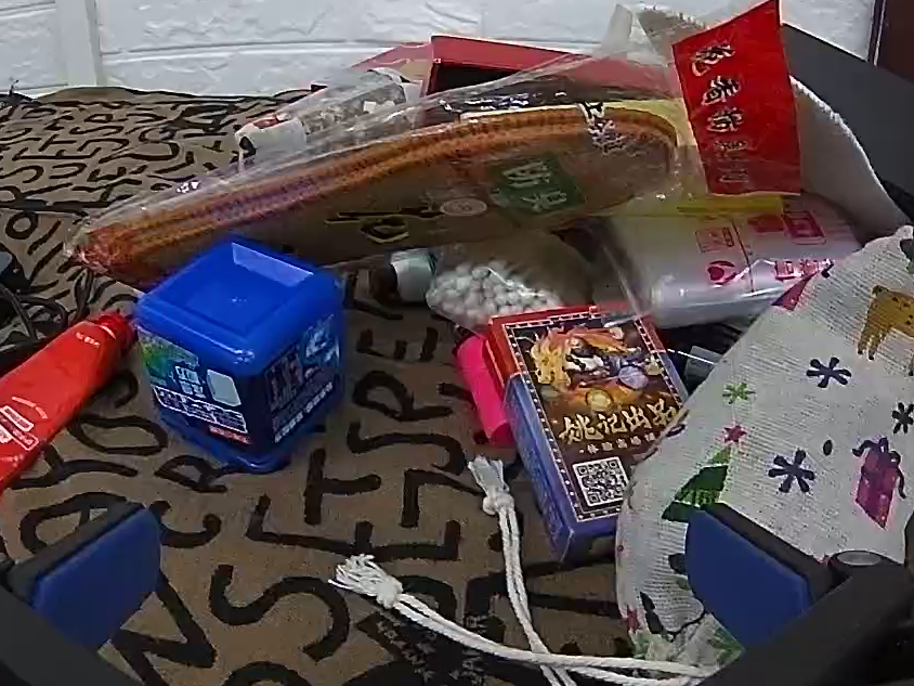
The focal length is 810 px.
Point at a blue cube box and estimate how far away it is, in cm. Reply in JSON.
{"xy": [240, 348], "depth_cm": 22.7}
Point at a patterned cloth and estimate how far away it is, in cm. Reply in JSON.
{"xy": [295, 554], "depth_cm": 22.3}
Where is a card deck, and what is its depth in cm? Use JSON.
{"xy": [587, 424], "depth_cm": 24.1}
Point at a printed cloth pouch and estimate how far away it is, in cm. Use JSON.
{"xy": [804, 424], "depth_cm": 17.5}
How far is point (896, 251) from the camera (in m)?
0.183
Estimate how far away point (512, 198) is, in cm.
25.6
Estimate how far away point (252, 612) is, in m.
0.206
